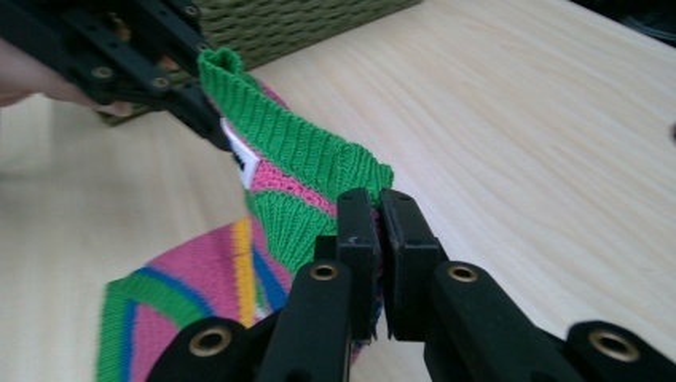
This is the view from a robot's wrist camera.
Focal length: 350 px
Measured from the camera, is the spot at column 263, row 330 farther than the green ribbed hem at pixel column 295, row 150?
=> No.
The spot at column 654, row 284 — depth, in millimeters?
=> The camera is 206 millimeters from the spot at column 654, row 284.
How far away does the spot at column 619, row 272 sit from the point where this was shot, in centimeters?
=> The depth is 21.2 centimeters.
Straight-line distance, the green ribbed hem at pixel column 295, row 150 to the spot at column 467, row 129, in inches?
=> Around 7.9 inches.
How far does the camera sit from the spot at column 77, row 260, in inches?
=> Looks like 10.3 inches.
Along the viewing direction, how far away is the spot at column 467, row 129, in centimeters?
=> Approximately 29.1 centimeters.
